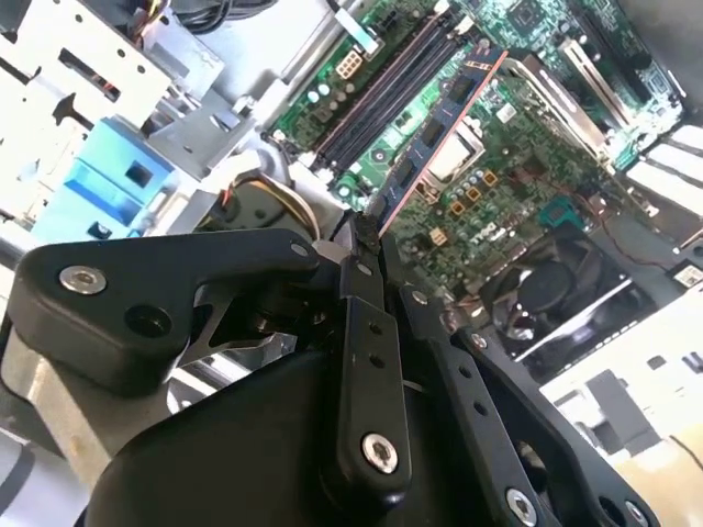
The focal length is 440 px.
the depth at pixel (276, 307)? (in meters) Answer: 0.108 m
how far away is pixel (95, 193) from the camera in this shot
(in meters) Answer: 0.226 m
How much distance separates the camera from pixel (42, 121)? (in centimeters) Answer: 21.1 cm
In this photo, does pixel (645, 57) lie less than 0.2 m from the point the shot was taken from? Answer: No
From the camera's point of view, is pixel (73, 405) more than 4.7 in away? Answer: No
